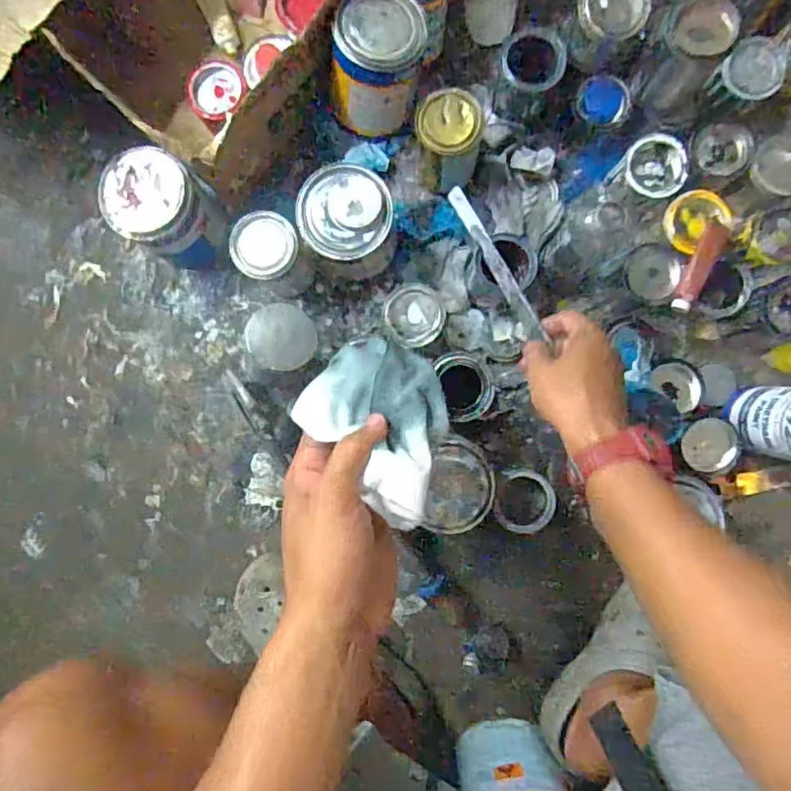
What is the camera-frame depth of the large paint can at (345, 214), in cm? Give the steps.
Edges: (345, 162), (345, 279)
Real span across the view ≈ 13.8 cm
Span in the image = 279 - 162 = 117 px
Focal length ≈ 570 px
Depth = focal length · real span / span in the image = 570 · 13.8 / 117 = 67.2 cm
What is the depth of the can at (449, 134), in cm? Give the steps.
Edges: (446, 88), (446, 194)
Real span across the view ≈ 12.4 cm
Span in the image = 194 - 88 = 106 px
Depth = focal length · real span / span in the image = 570 · 12.4 / 106 = 66.7 cm
